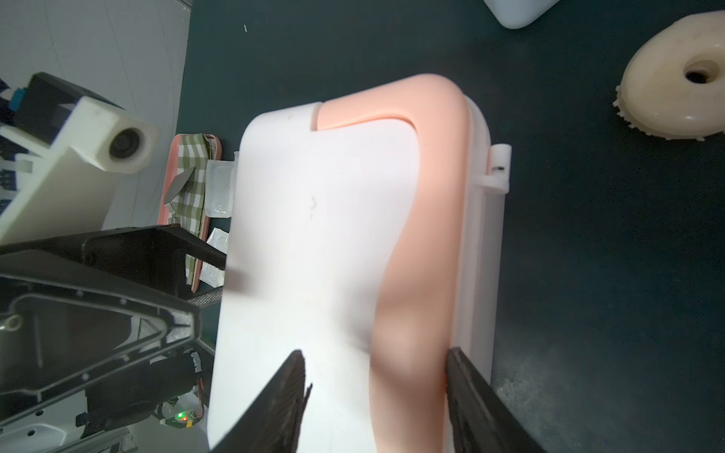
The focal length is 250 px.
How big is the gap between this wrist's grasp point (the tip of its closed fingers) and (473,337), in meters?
0.044

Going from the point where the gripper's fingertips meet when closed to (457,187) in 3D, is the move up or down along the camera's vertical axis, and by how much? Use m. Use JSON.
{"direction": "up", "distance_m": 0.063}

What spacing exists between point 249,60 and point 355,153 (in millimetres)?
488

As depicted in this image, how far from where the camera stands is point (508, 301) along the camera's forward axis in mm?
217

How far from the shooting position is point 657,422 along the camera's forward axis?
0.166 meters

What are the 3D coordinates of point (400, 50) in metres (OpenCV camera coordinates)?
(0.038, -0.190, 0.300)

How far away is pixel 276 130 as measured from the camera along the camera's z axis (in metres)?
0.161

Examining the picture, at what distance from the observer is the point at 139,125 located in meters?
0.140

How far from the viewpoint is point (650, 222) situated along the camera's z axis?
0.176 metres

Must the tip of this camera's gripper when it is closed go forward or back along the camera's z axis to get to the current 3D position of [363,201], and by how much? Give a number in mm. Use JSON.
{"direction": "forward", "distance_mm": 22}

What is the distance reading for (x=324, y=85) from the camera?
0.364 metres

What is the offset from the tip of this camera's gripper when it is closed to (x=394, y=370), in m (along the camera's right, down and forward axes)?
(0.009, 0.002, 0.002)

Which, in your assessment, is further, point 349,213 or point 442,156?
point 349,213

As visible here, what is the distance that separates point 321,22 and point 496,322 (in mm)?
435

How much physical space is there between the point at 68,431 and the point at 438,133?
0.539m

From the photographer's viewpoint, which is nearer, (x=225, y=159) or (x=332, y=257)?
(x=332, y=257)

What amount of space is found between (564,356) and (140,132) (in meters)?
0.316

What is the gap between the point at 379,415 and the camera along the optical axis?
10.0cm

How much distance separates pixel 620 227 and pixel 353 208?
200 mm

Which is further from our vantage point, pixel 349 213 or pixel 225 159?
pixel 225 159

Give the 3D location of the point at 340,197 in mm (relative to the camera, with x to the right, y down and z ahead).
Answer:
(-14, -11, 125)

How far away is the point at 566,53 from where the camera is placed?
21.2 cm

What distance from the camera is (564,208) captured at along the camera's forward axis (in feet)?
0.666

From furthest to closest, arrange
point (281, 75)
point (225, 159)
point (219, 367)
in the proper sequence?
point (225, 159) → point (281, 75) → point (219, 367)

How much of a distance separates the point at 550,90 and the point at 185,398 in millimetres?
657

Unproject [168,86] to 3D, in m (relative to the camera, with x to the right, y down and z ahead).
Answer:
(-0.496, -0.313, 0.627)

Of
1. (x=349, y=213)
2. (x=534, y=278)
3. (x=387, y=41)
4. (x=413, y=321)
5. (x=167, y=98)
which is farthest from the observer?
(x=167, y=98)
